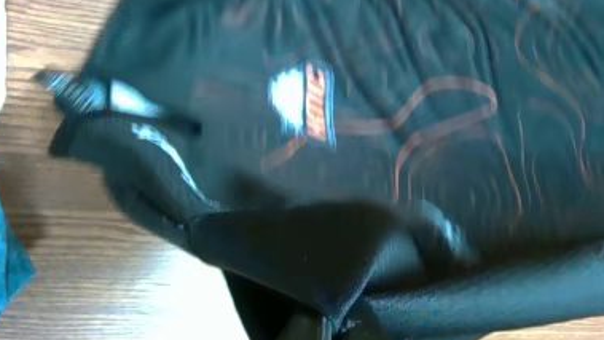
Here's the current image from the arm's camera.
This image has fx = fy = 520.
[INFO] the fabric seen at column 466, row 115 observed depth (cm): 50.3
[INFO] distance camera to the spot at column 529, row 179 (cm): 51.9
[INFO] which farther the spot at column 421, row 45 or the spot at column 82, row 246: spot at column 421, row 45
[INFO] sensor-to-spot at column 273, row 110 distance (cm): 45.0
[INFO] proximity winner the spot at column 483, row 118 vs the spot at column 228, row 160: spot at column 228, row 160
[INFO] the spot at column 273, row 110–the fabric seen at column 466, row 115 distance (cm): 19.5
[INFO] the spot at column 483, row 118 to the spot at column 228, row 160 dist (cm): 25.7
